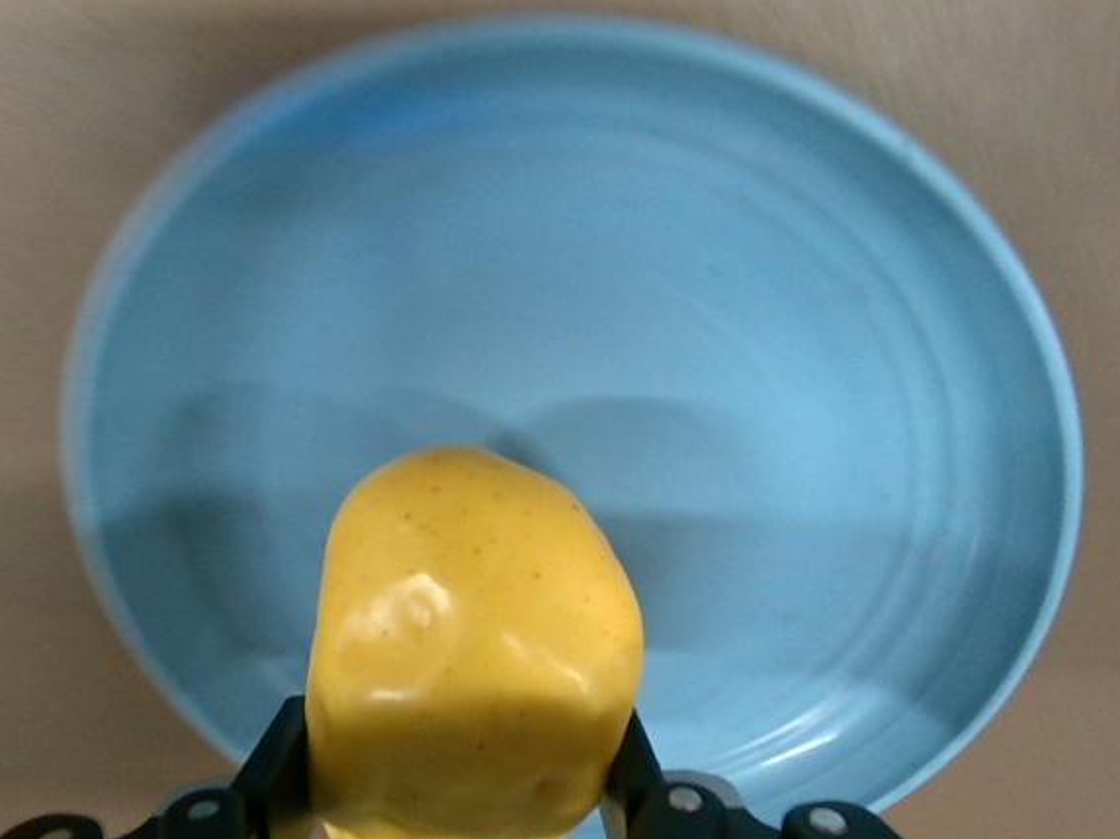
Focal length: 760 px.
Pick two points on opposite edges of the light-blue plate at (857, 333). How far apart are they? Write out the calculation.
Real span ≈ 22.0 cm
Opposite edges: (68, 350), (1082, 463)
Span in the image = √((1082 - 68)² + (463 - 350)²) = 1020 px
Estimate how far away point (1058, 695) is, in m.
0.183
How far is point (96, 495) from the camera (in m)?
0.167
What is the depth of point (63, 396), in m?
0.180
